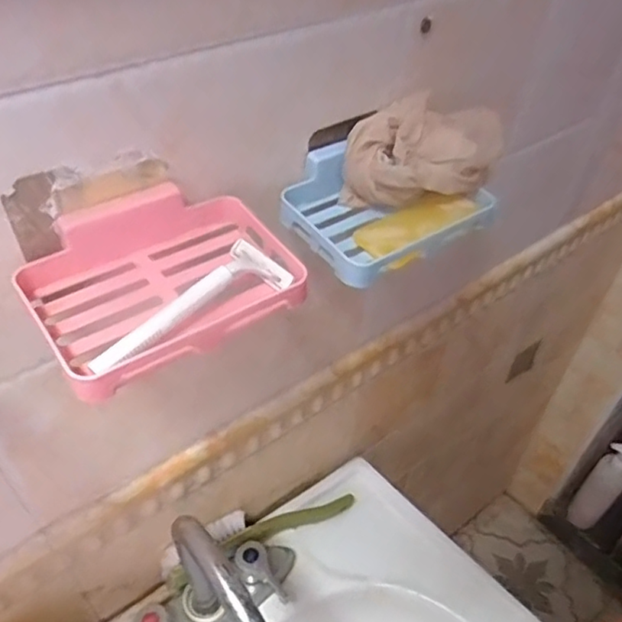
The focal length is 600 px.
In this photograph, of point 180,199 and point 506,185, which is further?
point 506,185

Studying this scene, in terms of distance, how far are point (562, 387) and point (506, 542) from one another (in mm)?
426

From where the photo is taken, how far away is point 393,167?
1.153 ft

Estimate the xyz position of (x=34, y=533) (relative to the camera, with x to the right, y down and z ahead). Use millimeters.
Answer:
(-190, 153, 416)

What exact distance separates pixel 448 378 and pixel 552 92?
0.340m

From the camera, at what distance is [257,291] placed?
316 millimetres

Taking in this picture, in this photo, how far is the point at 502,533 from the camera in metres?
1.383

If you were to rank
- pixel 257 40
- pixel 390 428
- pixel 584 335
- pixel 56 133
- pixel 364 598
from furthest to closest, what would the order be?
1. pixel 584 335
2. pixel 390 428
3. pixel 364 598
4. pixel 257 40
5. pixel 56 133

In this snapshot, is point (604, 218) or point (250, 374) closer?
point (250, 374)

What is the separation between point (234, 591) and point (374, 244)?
23.0 cm

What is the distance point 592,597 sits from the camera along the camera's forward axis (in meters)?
1.237

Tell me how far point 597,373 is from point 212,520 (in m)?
0.789

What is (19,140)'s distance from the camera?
0.264 meters

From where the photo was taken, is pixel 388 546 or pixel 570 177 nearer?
pixel 388 546

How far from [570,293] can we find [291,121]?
79.1 cm

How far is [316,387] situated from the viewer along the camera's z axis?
0.543 m

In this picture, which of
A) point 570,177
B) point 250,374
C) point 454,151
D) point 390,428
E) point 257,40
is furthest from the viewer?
point 570,177

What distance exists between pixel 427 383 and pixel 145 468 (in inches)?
14.41

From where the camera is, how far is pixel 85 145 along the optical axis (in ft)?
0.928

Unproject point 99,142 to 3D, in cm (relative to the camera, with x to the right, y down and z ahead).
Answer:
(-9.8, -7.8, 28.6)

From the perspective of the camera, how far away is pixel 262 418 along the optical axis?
0.511 m

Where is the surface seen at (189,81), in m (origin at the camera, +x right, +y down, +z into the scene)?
(-0.060, -0.112, 0.301)

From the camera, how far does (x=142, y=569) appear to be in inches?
21.39
